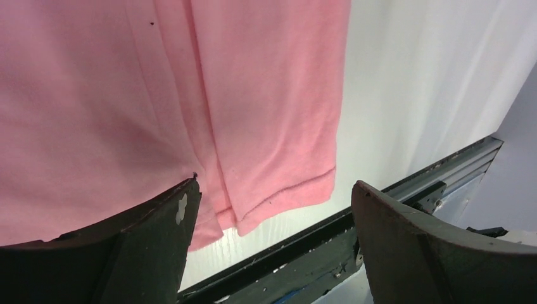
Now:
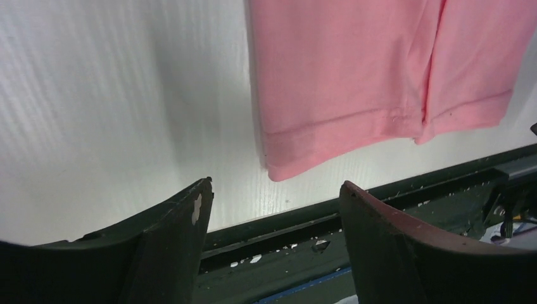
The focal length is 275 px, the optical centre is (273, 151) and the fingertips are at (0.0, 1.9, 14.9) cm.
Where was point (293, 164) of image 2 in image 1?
out of view
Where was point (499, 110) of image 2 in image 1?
[327, 188]
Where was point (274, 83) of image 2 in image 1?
out of view
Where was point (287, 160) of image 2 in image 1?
out of view
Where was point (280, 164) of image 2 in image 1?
out of view
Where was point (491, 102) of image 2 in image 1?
[314, 184]
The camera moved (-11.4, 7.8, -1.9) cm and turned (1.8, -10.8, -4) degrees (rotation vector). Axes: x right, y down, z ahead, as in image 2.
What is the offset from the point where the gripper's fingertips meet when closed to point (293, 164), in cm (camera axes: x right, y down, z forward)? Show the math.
Match in image 1: out of view, so can't triangulate
Depth ≈ 17.9 cm
Right of the camera = (x - centre x) * depth / focal length = (293 - 273) * 17.9 / 275 = 1.3 cm
Down from the camera = (y - centre y) * depth / focal length = (164 - 151) * 17.9 / 275 = 0.8 cm
From the fingertips = (right, down, depth) - fingertips = (1.3, 0.8, 17.9) - (0.0, 1.9, 14.9) = (1.3, -1.1, 3.0) cm
Would the fingertips close on that exact spot? no
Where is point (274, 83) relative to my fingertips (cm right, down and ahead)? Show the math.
Match in image 1: out of view, so can't triangulate
Depth ≈ 15.5 cm
Right of the camera = (x - centre x) * depth / focal length = (274 - 273) * 15.5 / 275 = 0.1 cm
Down from the camera = (y - centre y) * depth / focal length = (83 - 151) * 15.5 / 275 = -3.8 cm
From the fingertips = (right, down, depth) - fingertips = (0.1, -3.8, 15.5) - (0.0, 1.9, 14.9) = (0.1, -5.7, 0.6) cm
Would the fingertips close on that exact spot? no
